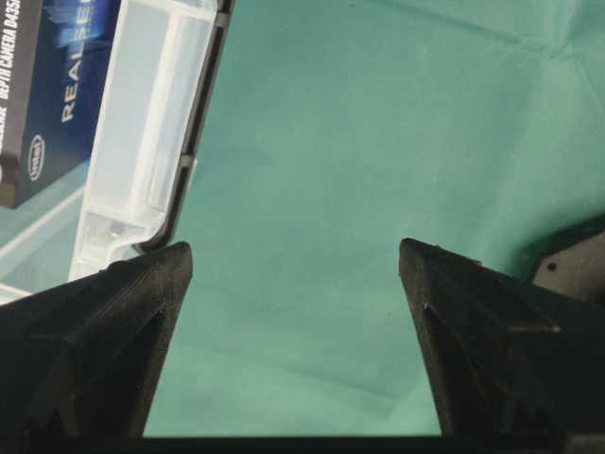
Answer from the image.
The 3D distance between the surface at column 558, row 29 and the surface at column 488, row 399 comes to 25.5 cm.
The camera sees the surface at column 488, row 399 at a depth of 11.9 cm.
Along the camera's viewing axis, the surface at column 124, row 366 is 12.6 cm out.
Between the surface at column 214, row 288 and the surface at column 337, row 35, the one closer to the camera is the surface at column 337, row 35.
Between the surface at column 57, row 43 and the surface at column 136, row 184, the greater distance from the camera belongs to the surface at column 57, row 43.
